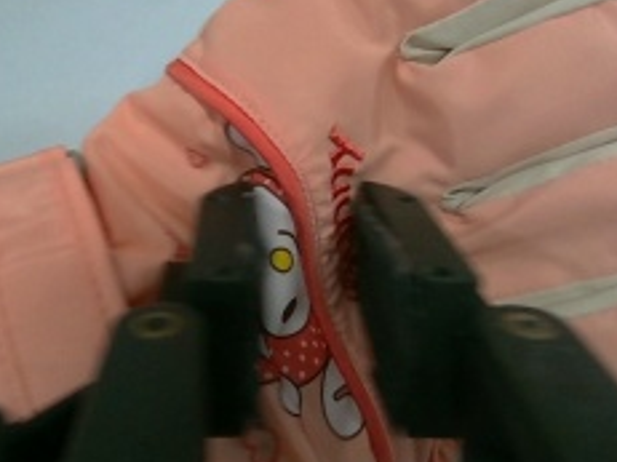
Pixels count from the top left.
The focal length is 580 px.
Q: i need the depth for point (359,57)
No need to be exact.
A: About 0.10 m.
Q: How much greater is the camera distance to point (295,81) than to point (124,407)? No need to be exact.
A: About 0.04 m.
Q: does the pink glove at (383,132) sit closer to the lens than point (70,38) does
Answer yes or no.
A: Yes.
